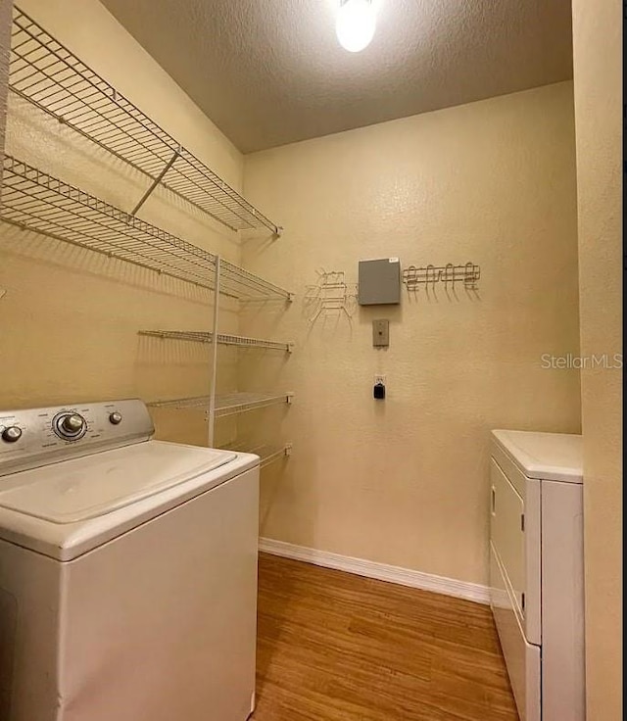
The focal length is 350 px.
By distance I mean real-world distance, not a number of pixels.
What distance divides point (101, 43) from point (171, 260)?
848 millimetres

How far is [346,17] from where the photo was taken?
4.16 ft

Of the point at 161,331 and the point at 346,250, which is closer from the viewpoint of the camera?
the point at 161,331

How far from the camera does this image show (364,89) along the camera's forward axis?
1.80 metres

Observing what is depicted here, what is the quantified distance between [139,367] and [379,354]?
124 cm

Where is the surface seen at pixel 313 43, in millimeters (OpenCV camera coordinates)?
(-2, -1393, 1542)

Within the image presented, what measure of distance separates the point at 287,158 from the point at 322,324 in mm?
1104

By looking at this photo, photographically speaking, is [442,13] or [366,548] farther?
[366,548]

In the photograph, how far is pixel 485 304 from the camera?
5.99 ft

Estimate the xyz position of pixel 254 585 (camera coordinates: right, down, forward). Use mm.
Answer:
(-189, 717, 1119)

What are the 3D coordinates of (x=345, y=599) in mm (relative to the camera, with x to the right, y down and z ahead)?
(162, 1214, 1785)

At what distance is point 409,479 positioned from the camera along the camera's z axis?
6.39 feet

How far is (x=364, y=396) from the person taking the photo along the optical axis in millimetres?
2031

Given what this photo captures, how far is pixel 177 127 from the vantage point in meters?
1.78

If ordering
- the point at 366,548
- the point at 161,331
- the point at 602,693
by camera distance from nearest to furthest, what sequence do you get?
the point at 602,693, the point at 161,331, the point at 366,548

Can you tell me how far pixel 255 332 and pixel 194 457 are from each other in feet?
4.25

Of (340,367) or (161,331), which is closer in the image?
(161,331)

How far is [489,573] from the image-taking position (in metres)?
1.78

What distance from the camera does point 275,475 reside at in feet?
7.32

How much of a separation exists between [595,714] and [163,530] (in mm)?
1196

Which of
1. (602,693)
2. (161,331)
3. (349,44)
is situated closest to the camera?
(602,693)

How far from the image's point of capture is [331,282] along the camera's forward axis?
83.4 inches

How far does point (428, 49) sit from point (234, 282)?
1499mm
